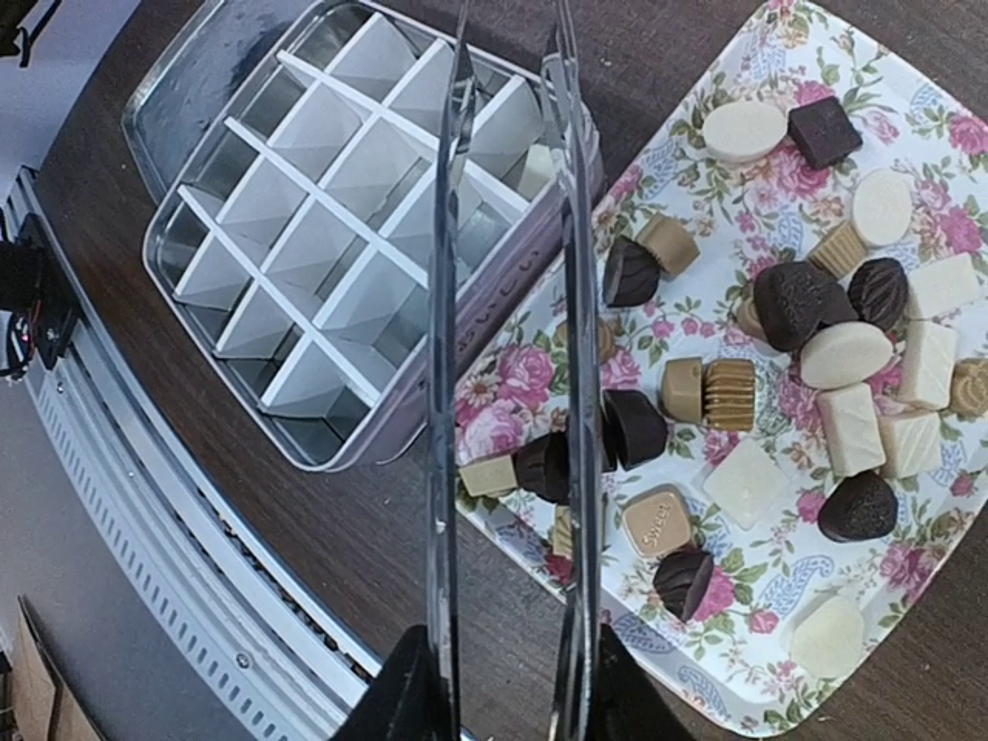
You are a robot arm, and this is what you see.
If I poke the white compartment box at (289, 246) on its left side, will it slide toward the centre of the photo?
yes
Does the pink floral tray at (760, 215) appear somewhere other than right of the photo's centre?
no
